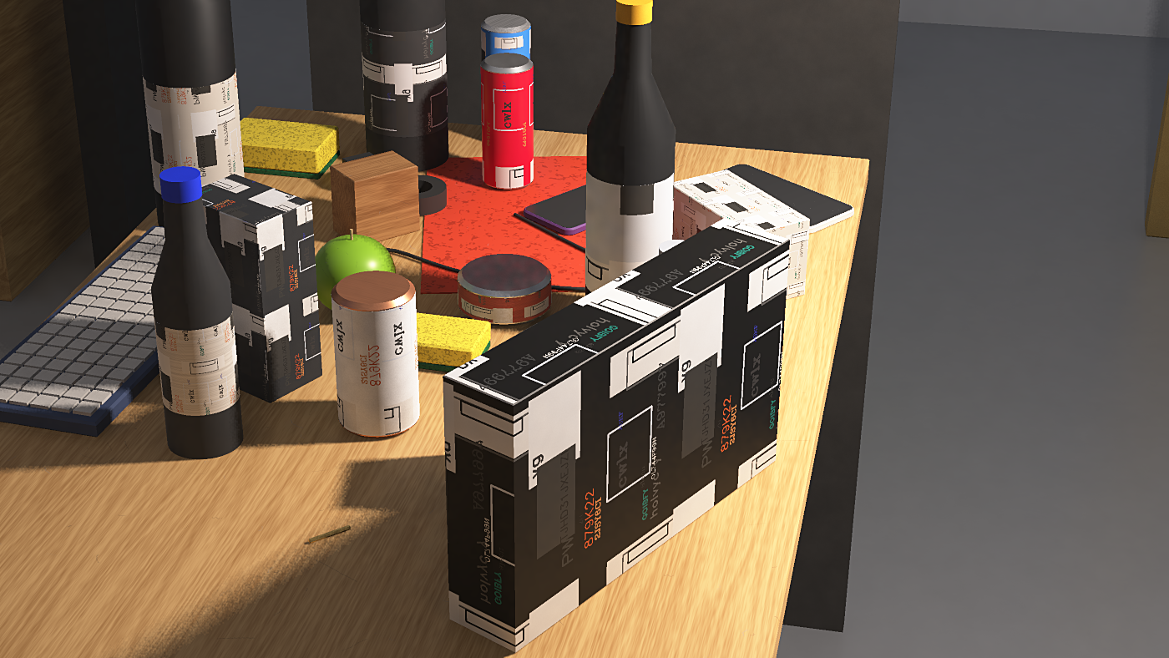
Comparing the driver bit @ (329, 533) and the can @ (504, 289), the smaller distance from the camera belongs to the driver bit.
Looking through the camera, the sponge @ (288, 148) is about 199 centimetres away.
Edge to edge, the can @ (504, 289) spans 8 centimetres.
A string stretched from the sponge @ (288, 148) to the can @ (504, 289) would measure 41 centimetres.
